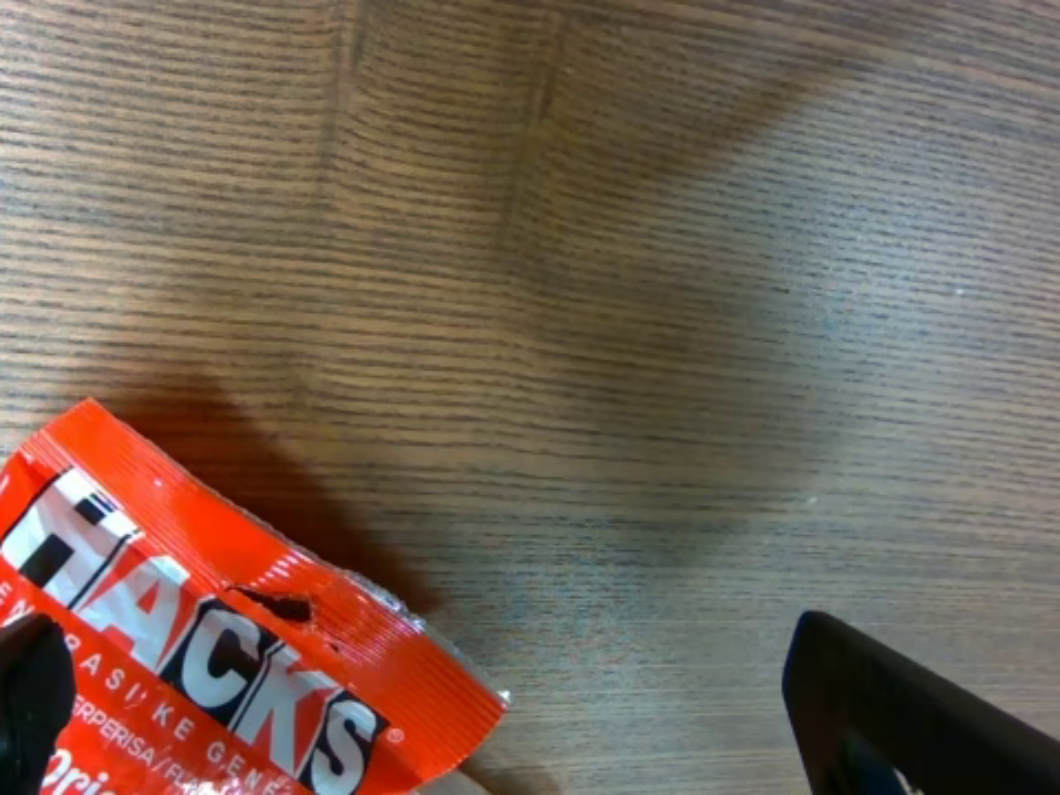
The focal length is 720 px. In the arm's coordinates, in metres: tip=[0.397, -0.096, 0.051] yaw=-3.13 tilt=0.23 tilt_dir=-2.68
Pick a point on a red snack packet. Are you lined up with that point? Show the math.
Red snack packet: at (268, 685)
Going straight down, the gripper lands at: (362, 456)
Offset right in the picture ≈ -0.021 m
Offset up in the picture ≈ -0.035 m
Picture right, in the arm's axes = (cos(yaw), sin(yaw)) = (cos(-3.13), sin(-3.13)) = (-1.000, -0.012)
Picture up, in the arm's axes = (-sin(yaw), cos(yaw)) = (0.012, -1.000)
Move = offset right · picture right + offset up · picture up = -0.021 · (-1.000, -0.012) + (-0.035) · (0.012, -1.000) = (0.021, 0.035) m
Goal = tip + move = (0.397, -0.096) + (0.021, 0.035) = (0.418, -0.061) m
Distance to move = √(0.021² + 0.035²) = 0.041 m
Lined up (within 0.02 m)? 0.041 ≥ 0.02, so no
